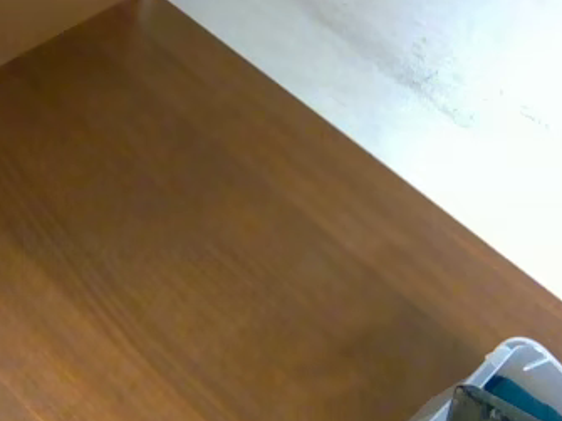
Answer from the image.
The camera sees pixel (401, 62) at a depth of 26.2 inches.
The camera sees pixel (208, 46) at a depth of 30.5 inches.
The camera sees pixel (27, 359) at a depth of 18.6 inches.
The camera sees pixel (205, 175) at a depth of 25.7 inches.
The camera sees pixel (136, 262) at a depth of 22.2 inches.
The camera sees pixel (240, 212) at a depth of 25.3 inches.
